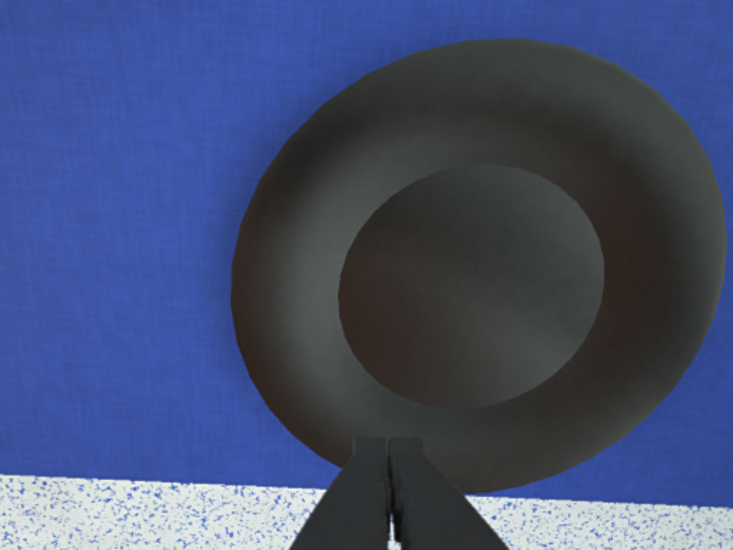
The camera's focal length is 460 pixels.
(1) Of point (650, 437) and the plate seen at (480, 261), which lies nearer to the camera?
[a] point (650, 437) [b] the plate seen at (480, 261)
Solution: b
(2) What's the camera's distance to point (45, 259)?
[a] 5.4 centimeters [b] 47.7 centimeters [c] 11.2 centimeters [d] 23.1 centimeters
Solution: d
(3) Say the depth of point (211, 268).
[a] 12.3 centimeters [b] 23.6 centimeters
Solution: b
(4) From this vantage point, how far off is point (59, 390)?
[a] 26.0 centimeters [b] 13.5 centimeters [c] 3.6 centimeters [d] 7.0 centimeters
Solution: a
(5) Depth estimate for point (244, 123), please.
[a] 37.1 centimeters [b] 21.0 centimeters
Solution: b
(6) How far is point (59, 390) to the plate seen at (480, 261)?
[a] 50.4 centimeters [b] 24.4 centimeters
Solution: b
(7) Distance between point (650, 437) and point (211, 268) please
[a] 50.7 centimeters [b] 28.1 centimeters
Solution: b
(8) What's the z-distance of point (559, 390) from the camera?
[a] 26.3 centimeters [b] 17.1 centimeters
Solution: a
